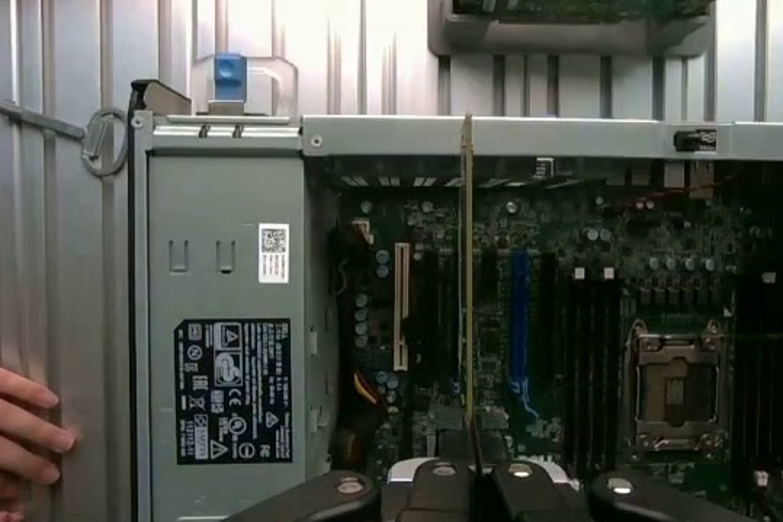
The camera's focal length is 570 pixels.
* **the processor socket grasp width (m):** 0.074
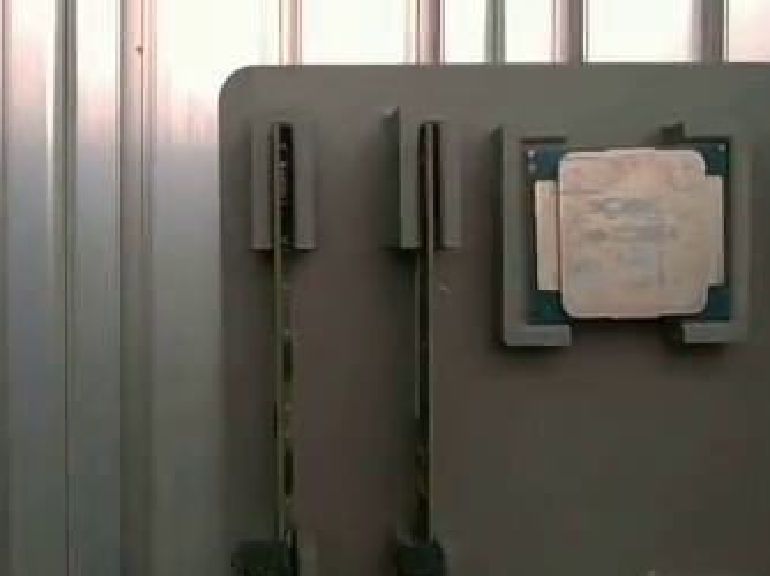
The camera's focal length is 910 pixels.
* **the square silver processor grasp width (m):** 0.049
